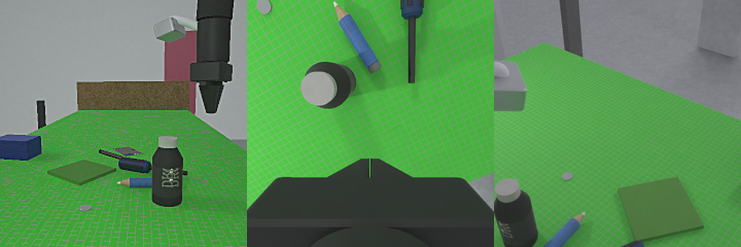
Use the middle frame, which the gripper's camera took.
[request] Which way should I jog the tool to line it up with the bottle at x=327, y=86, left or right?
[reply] With respect to the fingers, the bottle at x=327, y=86 is located on the left.
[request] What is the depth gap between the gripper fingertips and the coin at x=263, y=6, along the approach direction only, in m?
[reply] Ignoring sideways offset, the coin at x=263, y=6 is ahead of the fingertips along the tool axis by 0.140 metres.
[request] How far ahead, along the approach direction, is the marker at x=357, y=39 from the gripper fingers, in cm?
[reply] The marker at x=357, y=39 lies ahead of the gripper tips, along the gripper axis, by 12.3 centimetres.
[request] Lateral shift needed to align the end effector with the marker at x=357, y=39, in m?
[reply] The lateral move that lines the hand up with the marker at x=357, y=39 is 0.016 metres to the left.
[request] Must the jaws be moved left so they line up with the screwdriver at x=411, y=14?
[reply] No.
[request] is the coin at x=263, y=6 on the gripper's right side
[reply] No.
